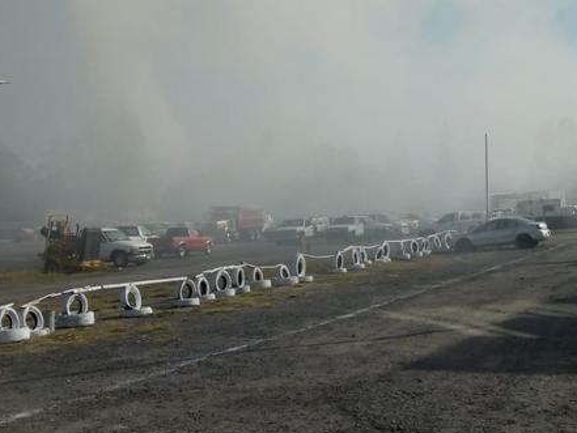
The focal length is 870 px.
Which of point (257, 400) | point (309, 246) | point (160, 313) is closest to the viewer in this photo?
point (257, 400)

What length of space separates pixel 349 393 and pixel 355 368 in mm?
1538

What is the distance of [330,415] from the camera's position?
8.23 metres

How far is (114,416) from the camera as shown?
8434 mm

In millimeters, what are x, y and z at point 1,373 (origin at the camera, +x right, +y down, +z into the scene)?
(-3728, 2044, 11353)

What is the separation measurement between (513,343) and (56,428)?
22.9 feet

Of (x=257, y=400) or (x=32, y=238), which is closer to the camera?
(x=257, y=400)

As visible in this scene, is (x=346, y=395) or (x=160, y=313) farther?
(x=160, y=313)

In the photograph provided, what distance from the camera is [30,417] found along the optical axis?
8527mm

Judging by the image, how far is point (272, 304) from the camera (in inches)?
765

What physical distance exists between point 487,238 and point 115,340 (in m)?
27.8

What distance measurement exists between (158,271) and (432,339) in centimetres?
2158

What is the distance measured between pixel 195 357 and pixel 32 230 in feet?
221

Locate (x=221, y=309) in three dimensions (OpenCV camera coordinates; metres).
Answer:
(-1.42, 1.98, 18.50)

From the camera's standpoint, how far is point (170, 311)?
18207 mm

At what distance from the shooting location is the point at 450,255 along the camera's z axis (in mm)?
37063

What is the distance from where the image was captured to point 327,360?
450 inches

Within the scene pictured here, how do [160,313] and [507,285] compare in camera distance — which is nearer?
[160,313]

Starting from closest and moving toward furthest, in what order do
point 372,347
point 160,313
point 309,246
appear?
point 372,347, point 160,313, point 309,246

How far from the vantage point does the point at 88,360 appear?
12165 millimetres

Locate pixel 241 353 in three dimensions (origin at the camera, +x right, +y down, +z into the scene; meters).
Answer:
(-0.66, 1.94, 12.23)

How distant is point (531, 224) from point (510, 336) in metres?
27.2

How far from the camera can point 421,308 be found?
17290 millimetres
